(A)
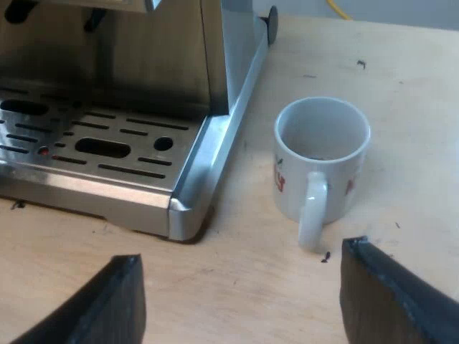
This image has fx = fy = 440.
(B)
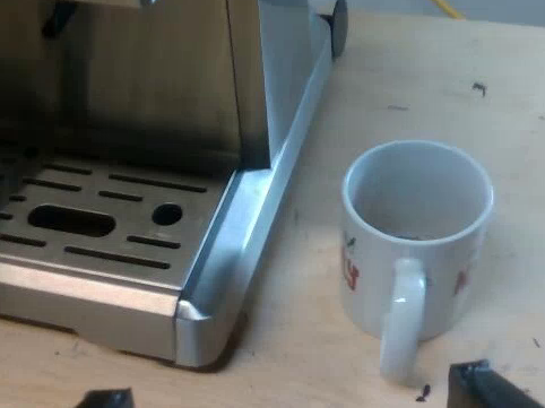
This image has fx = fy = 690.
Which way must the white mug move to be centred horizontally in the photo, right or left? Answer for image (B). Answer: left
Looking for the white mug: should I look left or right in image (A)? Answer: right
